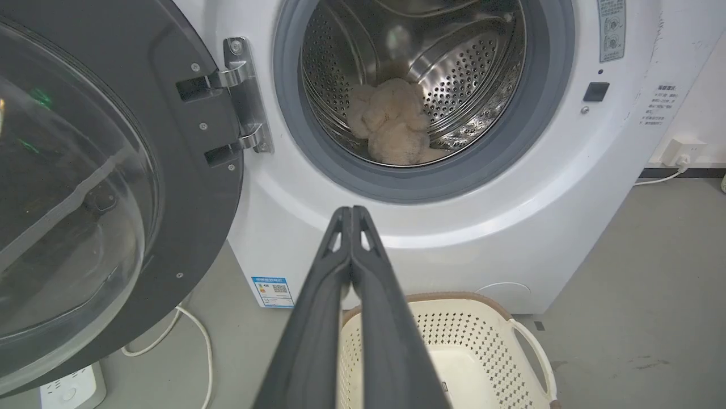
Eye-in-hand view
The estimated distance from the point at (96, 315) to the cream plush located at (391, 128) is 53.0cm.
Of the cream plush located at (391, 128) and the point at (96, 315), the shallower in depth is the point at (96, 315).
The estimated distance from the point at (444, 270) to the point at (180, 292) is 40.7cm.
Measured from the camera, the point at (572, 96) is 31.6cm away.
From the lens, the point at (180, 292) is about 36.0cm away.
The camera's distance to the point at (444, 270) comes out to 48.8cm.
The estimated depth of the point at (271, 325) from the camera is 60.8cm.
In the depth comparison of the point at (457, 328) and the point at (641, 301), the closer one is the point at (457, 328).
